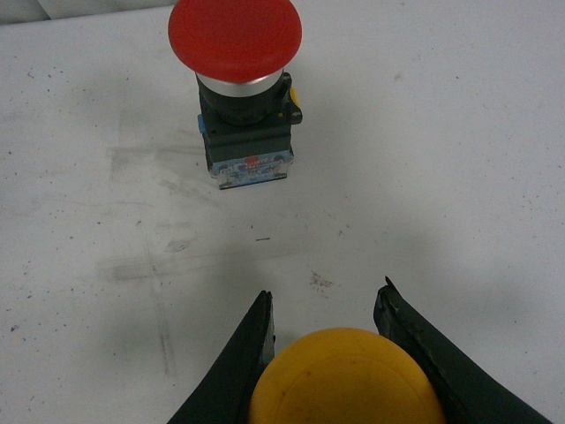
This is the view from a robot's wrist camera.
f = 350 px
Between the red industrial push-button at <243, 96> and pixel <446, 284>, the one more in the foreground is the red industrial push-button at <243, 96>.
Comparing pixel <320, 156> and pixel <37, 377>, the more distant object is pixel <320, 156>.
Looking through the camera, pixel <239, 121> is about 12.3 centimetres away.
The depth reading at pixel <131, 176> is 16.2 centimetres.
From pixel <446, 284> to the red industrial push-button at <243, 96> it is 11.3 centimetres.
